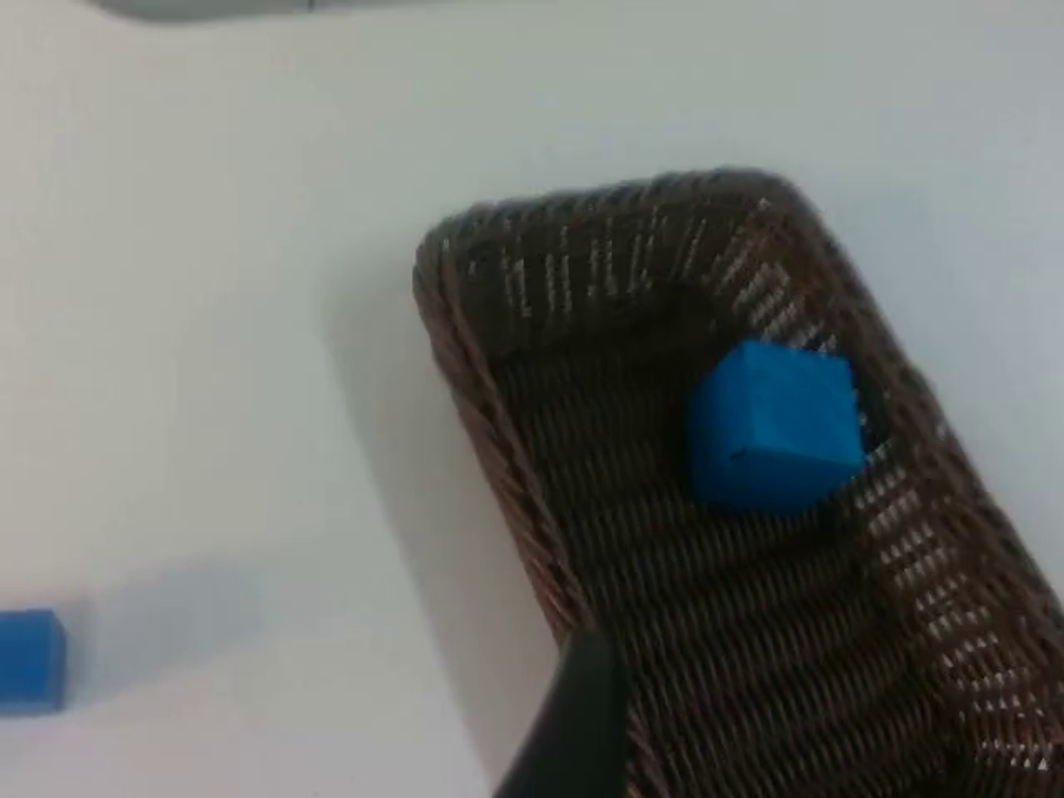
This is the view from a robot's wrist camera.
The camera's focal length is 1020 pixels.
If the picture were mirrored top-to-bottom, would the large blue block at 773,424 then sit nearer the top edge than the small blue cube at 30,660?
no
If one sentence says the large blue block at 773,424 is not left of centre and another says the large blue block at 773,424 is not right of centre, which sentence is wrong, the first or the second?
the second
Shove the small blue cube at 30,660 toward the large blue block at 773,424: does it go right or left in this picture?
right
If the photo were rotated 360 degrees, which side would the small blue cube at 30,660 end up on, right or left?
left
